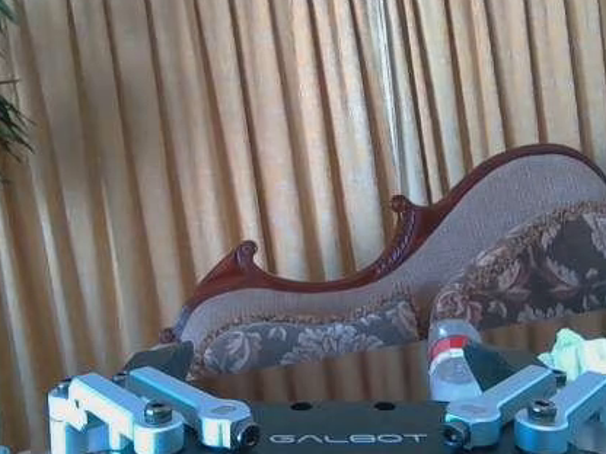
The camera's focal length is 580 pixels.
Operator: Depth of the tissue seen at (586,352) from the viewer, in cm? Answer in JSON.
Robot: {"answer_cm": 63.1}
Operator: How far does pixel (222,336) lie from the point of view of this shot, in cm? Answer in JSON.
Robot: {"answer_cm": 174.5}
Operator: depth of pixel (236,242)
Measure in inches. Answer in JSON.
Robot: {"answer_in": 99.1}
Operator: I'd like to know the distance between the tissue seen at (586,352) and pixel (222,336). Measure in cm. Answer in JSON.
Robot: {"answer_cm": 126.0}
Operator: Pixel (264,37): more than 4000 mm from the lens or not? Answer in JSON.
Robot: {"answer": false}
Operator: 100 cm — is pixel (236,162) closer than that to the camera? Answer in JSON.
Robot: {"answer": false}
